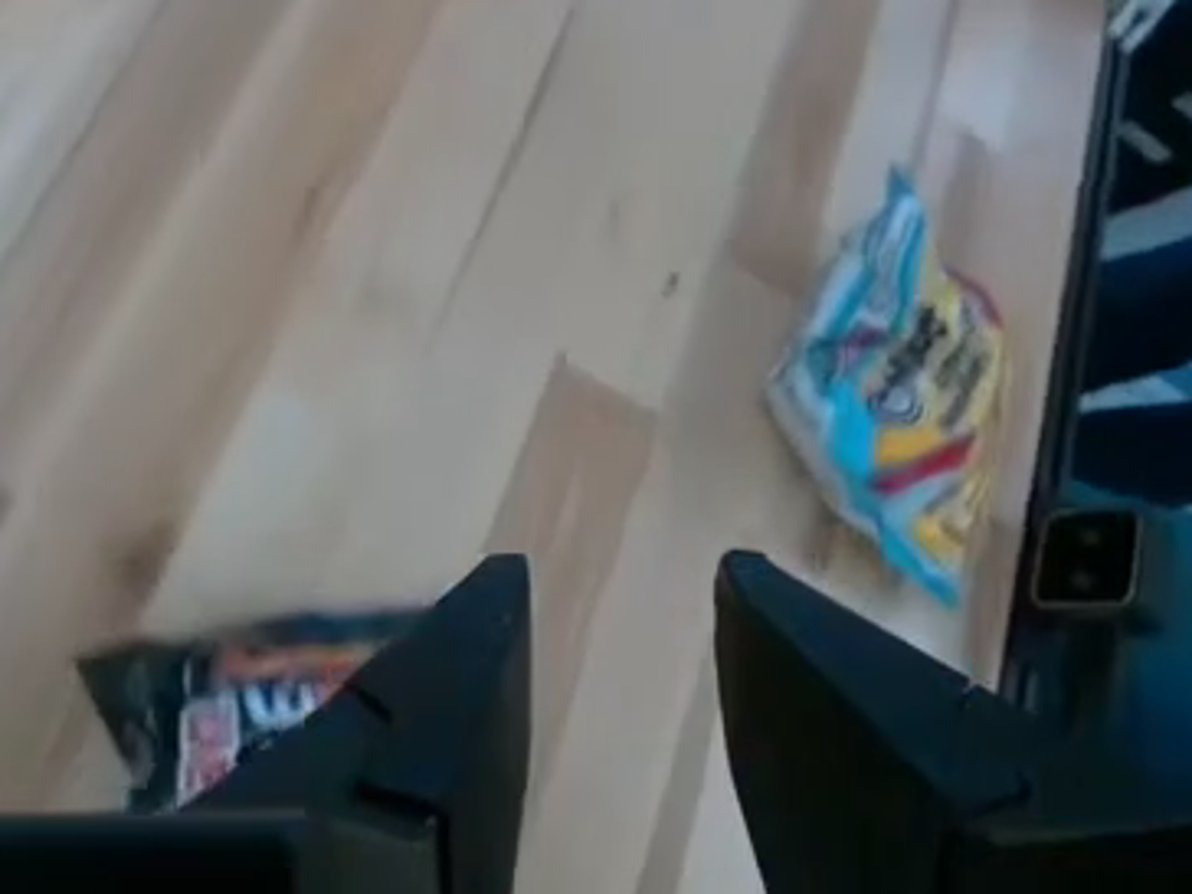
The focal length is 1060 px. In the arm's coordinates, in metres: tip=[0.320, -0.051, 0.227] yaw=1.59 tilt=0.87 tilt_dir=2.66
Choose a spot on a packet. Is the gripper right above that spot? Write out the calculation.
Packet: pixel (889, 381)
Where the gripper would land: (216, 744)
Offset right in the image ≈ 0.223 m
Offset up in the image ≈ 0.133 m
Image right, in the arm's axes = (cos(yaw), sin(yaw)) = (cos(1.59), sin(1.59)) = (-0.019, 1.000)
Image up, in the arm's axes = (-sin(yaw), cos(yaw)) = (-1.000, -0.019)
Move = offset right × image right + offset up × image up = 0.223 × (-0.019, 1.000) + 0.133 × (-1.000, -0.019) = (-0.137, 0.220) m
Goal = tip + move = (0.320, -0.051) + (-0.137, 0.220) = (0.183, 0.169) m
Length of the move = √((-0.137)² + 0.220²) = 0.259 m
Lined up (within 0.02 m)? 0.259 ≥ 0.02, so no
